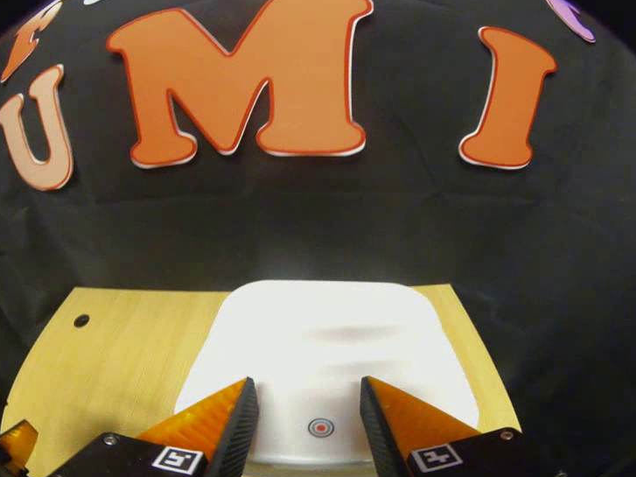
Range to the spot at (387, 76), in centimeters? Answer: 29 centimeters.
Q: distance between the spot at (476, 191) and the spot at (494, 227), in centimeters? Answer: 11 centimeters.
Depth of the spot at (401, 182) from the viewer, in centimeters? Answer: 41 centimeters.
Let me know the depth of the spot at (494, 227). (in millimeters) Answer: 472 millimeters.
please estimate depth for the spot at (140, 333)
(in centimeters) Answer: 49 centimeters.
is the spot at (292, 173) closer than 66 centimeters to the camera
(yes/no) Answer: Yes.
